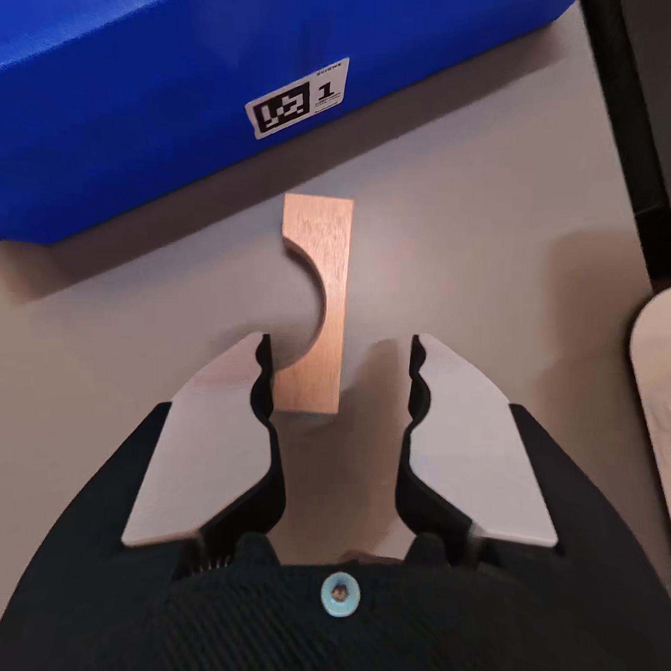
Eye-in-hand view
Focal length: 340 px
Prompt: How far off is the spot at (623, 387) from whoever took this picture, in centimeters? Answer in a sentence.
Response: Relative to the camera, the spot at (623, 387) sits at a depth of 18.9 centimetres.

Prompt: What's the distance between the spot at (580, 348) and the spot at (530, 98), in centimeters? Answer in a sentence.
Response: The distance of the spot at (580, 348) from the spot at (530, 98) is about 13.0 centimetres.

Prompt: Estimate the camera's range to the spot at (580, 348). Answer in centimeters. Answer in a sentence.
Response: Relative to the camera, the spot at (580, 348) sits at a depth of 18.6 centimetres.

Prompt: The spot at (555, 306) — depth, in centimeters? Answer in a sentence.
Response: Looking through the camera, the spot at (555, 306) is about 18.4 centimetres away.

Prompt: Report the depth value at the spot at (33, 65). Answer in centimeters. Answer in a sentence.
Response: Relative to the camera, the spot at (33, 65) sits at a depth of 7.0 centimetres.

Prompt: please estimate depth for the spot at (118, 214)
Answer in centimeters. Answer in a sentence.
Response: The camera is separated from the spot at (118, 214) by 16.7 centimetres.

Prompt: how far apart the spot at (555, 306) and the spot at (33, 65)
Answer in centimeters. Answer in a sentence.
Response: The segment joining the spot at (555, 306) and the spot at (33, 65) has a length of 21.3 centimetres.

